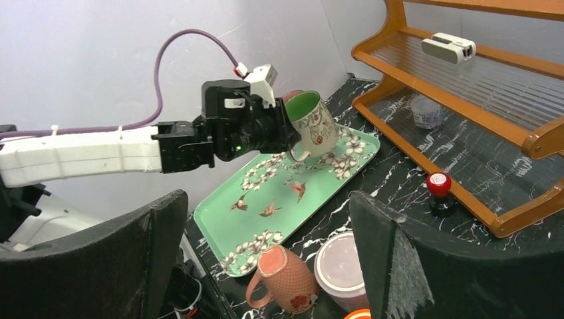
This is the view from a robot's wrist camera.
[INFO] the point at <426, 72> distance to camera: 53.4 centimeters
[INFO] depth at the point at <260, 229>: 63.8 centimeters
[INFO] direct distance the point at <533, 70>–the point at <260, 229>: 54.9 centimeters
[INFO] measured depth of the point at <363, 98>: 78.6 centimeters
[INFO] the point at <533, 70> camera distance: 41.6 centimeters
